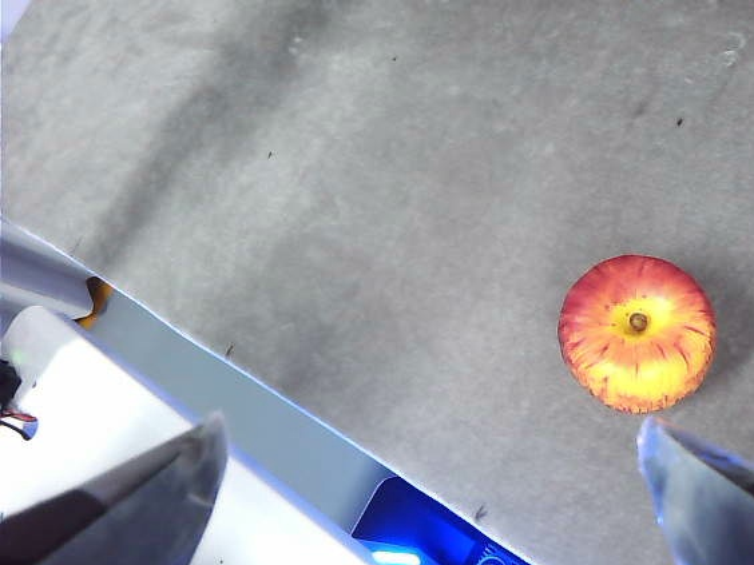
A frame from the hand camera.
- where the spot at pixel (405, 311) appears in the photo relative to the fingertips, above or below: above
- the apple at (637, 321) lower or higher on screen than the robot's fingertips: higher
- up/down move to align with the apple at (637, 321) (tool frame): down: 25 millimetres
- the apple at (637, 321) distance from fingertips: 162 millimetres
